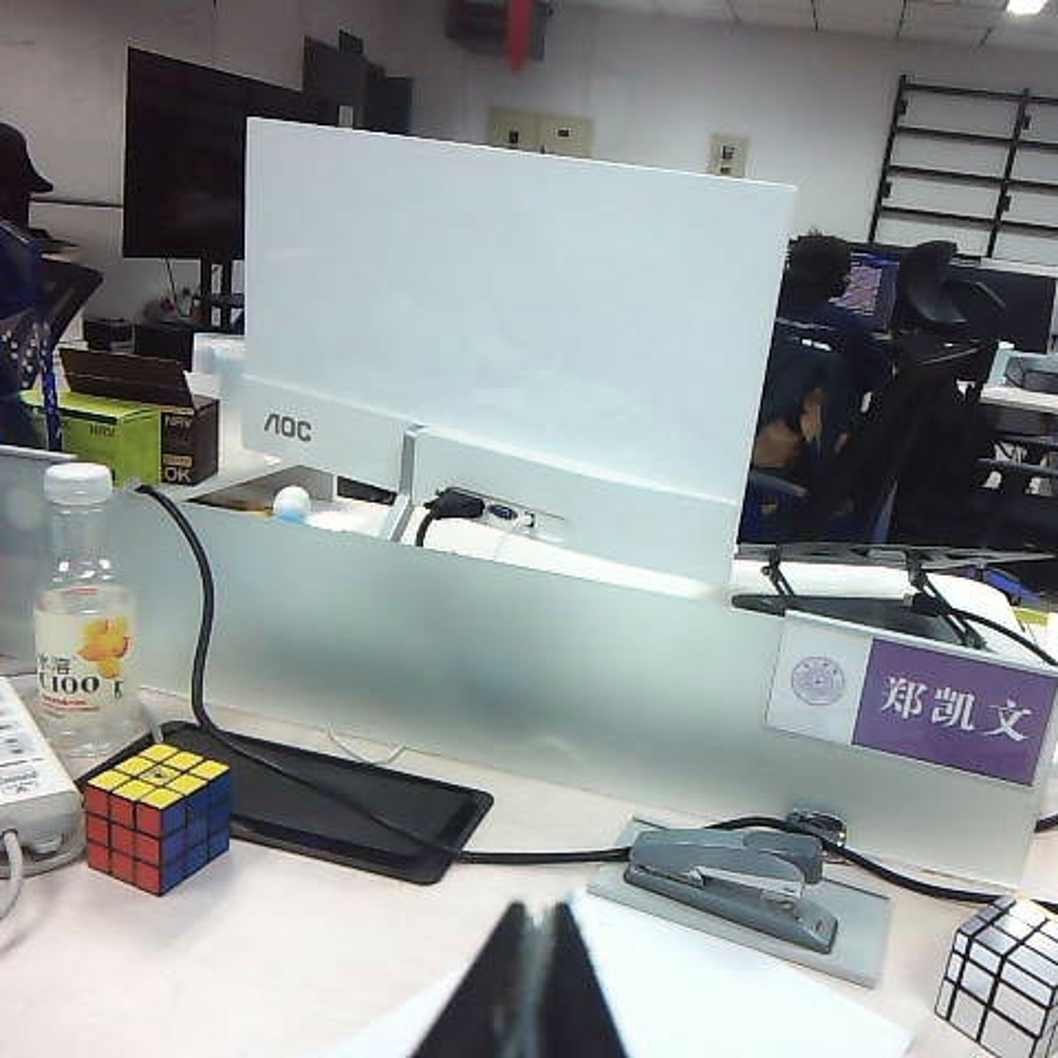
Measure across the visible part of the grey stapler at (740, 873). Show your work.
Physical size ≈ 5.6 cm
Edge pixels: (724, 918), (756, 831)
Size in the image = sqrt((756 - 724)^2 + (918 - 831)^2) = 93 px
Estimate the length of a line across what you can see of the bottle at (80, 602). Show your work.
Physical size ≈ 20.4 cm
Edge pixels: (70, 463), (93, 755)
Size in the image = sqrt((93 - 70)^2 + (755 - 463)^2) = 293 px
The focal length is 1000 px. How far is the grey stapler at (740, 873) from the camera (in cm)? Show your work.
Depth = focal length * physical size / size in the image = 1000 * 5.6 / 93 = 60.2 cm
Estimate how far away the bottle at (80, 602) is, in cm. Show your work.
Depth = focal length * physical size / size in the image = 1000 * 20.4 / 293 = 69.6 cm
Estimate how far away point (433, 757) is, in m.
0.770
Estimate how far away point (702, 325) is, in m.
0.772
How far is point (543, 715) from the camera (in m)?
0.747
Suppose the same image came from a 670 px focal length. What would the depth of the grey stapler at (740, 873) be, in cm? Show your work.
Depth = focal length * physical size / size in the image = 670 * 5.6 / 93 = 40.3 cm
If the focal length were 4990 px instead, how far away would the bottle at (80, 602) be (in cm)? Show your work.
Depth = focal length * physical size / size in the image = 4990 * 20.4 / 293 = 347.4 cm
